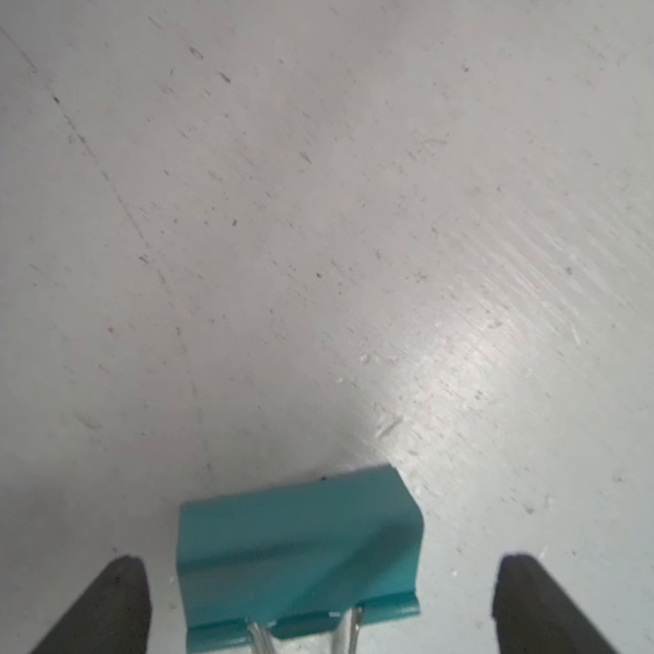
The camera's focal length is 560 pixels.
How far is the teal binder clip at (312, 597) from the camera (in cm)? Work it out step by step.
Real size ≈ 4.5 cm
Opposite edges: (184, 614), (416, 585)
Apparent size = √((416 - 184)² + (614 - 585)²) = 234 px
Depth = focal length × real size / apparent size = 560 × 4.5 / 234 = 10.8 cm
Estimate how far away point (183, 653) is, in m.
0.121
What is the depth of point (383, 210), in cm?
13.1
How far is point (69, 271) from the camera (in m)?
0.119
